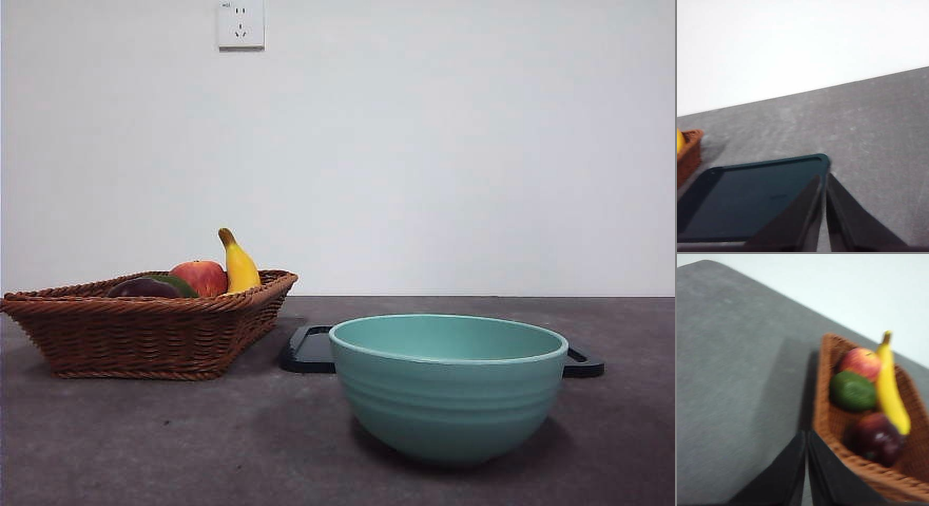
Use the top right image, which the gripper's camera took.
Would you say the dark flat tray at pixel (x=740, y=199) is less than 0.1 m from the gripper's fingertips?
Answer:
No
